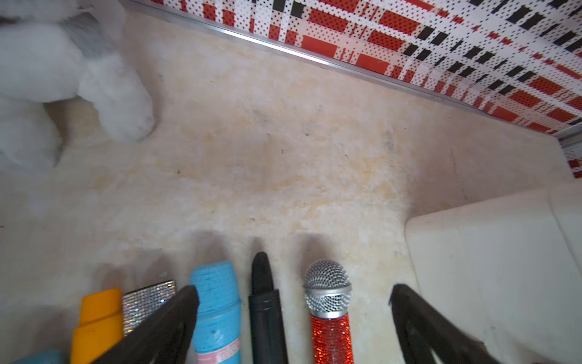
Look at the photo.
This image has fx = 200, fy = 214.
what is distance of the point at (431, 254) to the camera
Maybe 25.0 cm.
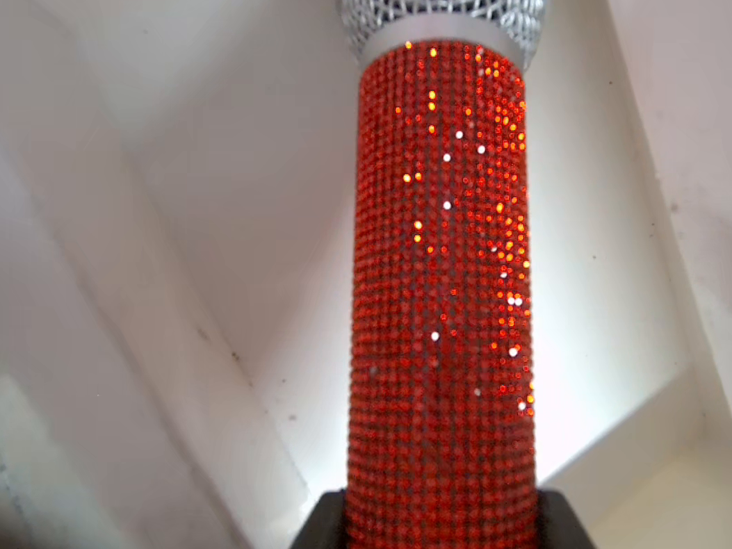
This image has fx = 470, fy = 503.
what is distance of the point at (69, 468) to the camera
Maybe 15.2 cm.
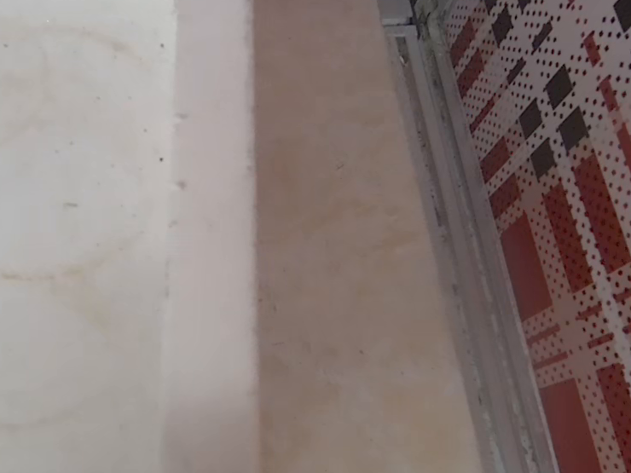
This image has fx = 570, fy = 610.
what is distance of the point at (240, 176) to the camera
Maybe 10.4 cm.
